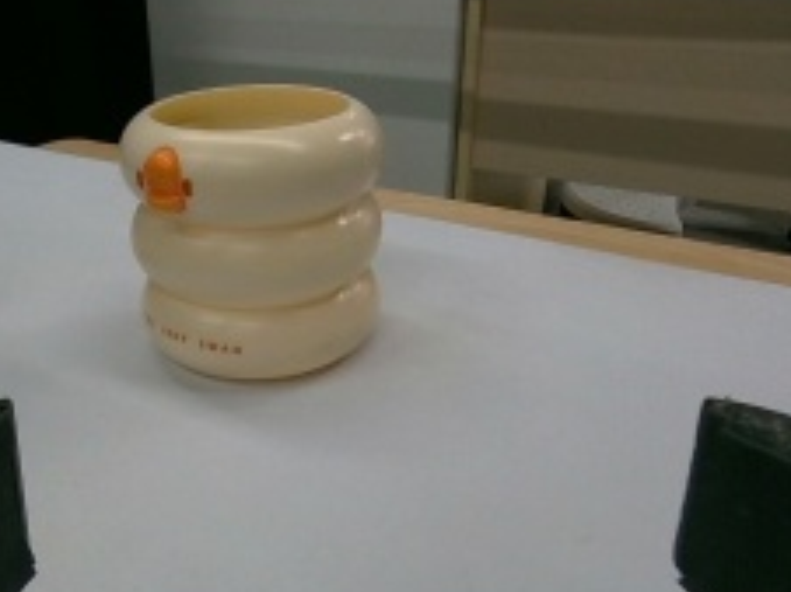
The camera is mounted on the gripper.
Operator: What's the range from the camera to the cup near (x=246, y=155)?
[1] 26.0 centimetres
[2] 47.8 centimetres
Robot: 1
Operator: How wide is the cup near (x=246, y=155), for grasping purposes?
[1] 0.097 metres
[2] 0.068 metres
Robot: 1
